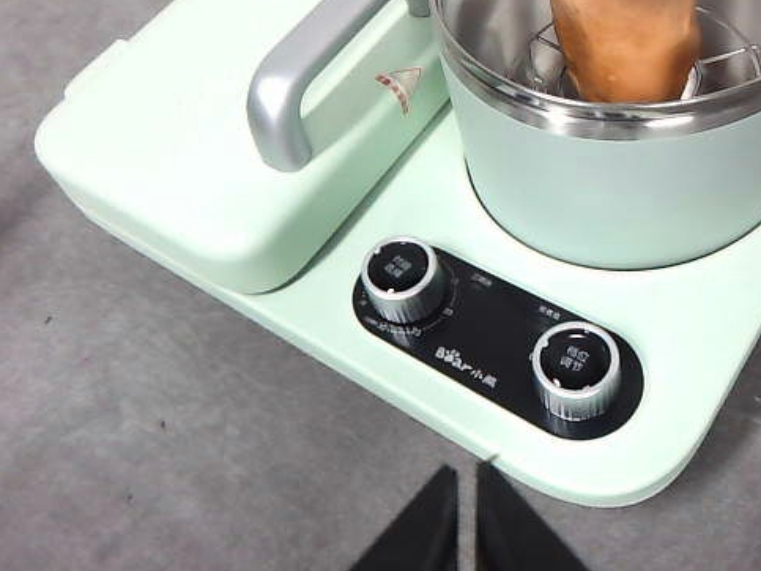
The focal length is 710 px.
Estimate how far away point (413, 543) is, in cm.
9.2
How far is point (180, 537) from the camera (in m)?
0.33
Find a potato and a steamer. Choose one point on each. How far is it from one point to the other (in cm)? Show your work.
Potato: at (624, 35), depth ≈ 26.7 cm
Steamer: at (640, 163), depth ≈ 24.5 cm
Offset across the image ≈ 5.3 cm
Depth offset = 26.7 - 24.5 = 2.2 cm
Total distance = √(offset across the image² + depth offset²) = √(5.3² + 2.2²) = 5.7 cm
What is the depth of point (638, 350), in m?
0.29
